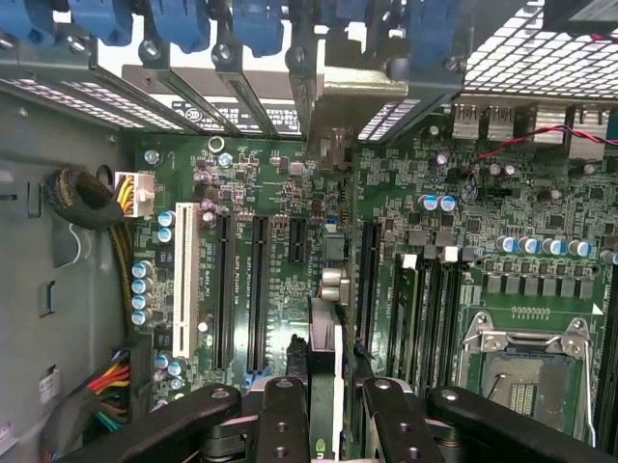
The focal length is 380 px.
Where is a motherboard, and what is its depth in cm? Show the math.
Pixel: (462, 267)
Edges: (136, 262), (609, 296)
Size in pixels = √((609 - 136)² + (296 - 262)²) = 474 px
Physical size ≈ 27.1 cm
Depth = focal length × physical size / size in pixels = 380 × 27.1 / 474 = 21.7 cm
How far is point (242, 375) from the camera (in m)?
0.223
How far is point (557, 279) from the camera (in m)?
0.211
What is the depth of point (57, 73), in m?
0.110
